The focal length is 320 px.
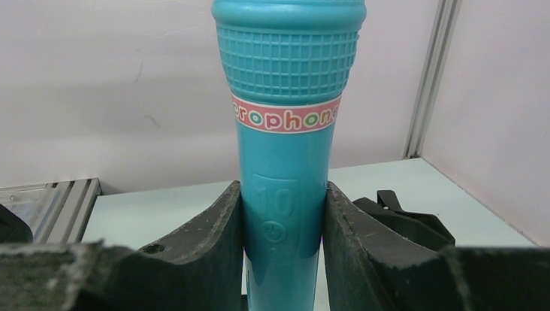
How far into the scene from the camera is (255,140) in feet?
0.333

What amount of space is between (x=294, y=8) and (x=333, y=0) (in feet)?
0.034

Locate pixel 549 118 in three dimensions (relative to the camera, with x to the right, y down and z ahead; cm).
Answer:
(44.0, -6.0, 49.7)

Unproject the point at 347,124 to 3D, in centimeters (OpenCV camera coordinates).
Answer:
(16.9, -7.3, 74.6)

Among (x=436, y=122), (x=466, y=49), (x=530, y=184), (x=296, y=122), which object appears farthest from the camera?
(x=436, y=122)

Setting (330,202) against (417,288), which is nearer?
(417,288)

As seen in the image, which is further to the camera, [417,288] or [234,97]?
[234,97]

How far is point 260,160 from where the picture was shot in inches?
4.11

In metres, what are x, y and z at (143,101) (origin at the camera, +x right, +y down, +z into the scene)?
(-0.244, -0.100, 0.603)

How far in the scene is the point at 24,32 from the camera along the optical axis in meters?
0.508

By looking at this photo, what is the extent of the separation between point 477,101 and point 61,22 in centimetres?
75.5

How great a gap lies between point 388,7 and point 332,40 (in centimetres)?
64.8

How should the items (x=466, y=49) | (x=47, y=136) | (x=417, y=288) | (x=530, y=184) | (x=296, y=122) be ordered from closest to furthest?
(x=417, y=288)
(x=296, y=122)
(x=530, y=184)
(x=47, y=136)
(x=466, y=49)

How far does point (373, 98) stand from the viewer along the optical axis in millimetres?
729

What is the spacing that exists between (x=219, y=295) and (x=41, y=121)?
644mm

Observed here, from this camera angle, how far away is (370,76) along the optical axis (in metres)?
0.701

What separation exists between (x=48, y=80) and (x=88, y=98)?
2.51 inches

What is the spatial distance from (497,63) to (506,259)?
69.2cm

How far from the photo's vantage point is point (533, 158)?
1.739ft

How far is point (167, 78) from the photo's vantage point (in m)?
0.595

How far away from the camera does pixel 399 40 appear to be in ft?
2.214

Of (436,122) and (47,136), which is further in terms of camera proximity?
(436,122)

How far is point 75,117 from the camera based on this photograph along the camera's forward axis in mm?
587
